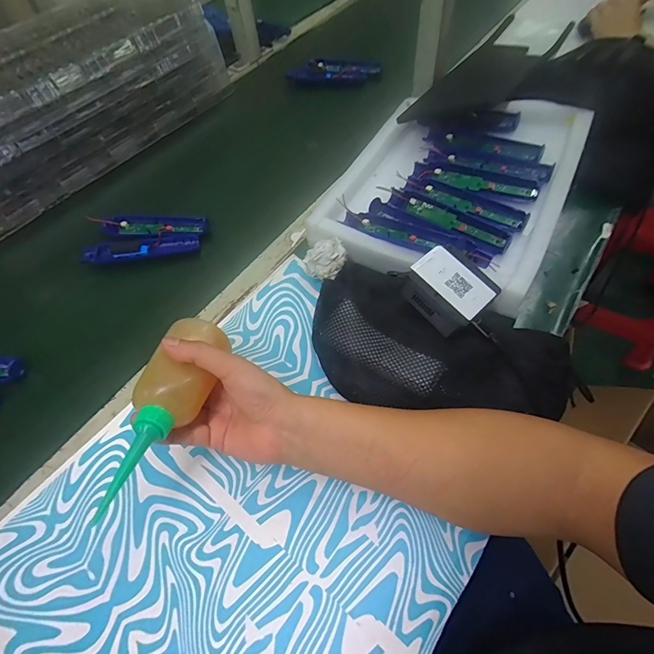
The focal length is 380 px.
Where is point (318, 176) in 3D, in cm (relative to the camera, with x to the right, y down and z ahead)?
(-2.4, -40.6, 103.1)

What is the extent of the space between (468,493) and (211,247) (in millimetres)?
1020

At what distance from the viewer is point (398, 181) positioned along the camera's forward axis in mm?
551

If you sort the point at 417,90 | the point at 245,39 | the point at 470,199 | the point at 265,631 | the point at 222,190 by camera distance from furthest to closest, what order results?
the point at 222,190
the point at 245,39
the point at 417,90
the point at 470,199
the point at 265,631

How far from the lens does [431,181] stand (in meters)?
0.54

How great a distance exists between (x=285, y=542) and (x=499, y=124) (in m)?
0.63

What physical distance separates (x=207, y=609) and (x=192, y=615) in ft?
0.04

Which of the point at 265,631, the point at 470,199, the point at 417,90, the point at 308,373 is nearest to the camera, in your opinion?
the point at 265,631

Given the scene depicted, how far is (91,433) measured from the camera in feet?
1.39

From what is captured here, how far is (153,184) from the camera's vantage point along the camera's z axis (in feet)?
3.33

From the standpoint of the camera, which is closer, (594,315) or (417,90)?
(417,90)

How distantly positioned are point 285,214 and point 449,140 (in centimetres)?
60.5

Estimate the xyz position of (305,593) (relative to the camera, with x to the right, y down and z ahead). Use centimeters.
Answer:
(-1.8, 22.6, 32.3)

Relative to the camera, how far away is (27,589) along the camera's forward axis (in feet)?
1.11

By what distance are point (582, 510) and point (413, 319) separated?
21.2 cm

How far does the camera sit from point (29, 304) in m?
0.69

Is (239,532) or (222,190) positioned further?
(222,190)

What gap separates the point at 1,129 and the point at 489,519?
0.79 metres

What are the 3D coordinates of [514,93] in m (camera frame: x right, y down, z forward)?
(0.343, -0.429, 0.699)

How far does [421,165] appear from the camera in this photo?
0.56m

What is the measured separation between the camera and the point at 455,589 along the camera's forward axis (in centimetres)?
31.6

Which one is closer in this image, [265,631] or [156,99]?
[265,631]

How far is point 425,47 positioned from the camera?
2.108 ft
